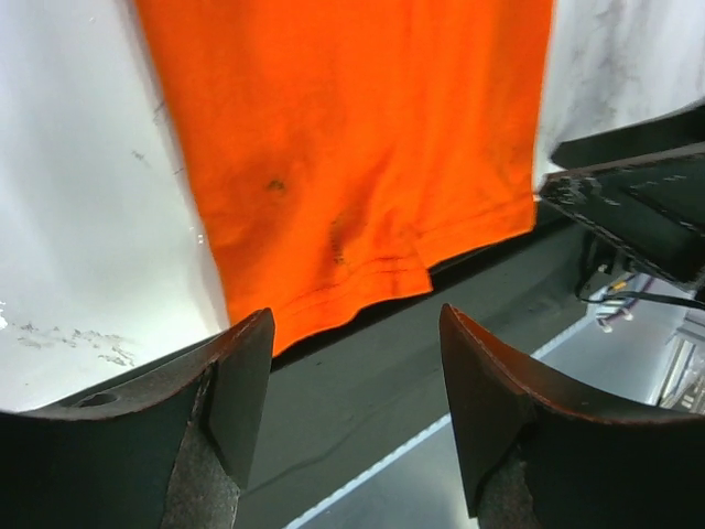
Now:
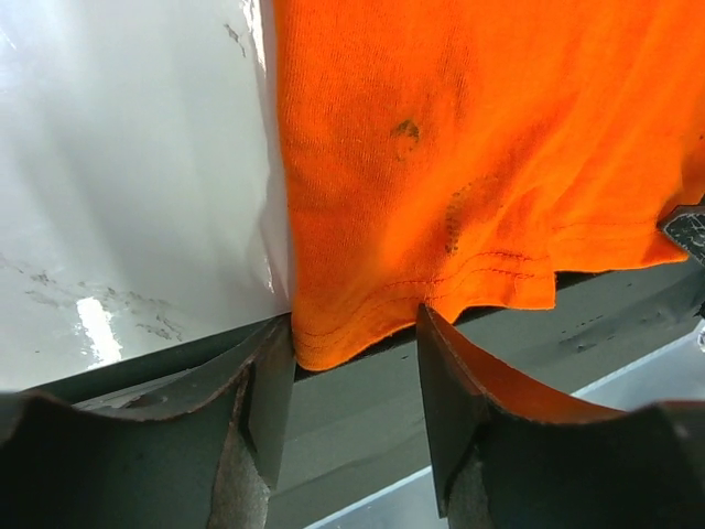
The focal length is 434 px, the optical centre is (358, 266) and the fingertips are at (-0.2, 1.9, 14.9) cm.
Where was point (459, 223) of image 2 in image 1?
[340, 242]
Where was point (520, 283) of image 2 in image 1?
[400, 277]
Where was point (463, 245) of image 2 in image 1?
[347, 257]
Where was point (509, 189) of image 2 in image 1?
[368, 212]
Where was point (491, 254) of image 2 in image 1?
[375, 260]
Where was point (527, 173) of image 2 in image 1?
[377, 199]
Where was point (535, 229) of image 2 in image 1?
[400, 236]
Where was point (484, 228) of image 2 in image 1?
[360, 242]
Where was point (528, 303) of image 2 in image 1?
[409, 291]
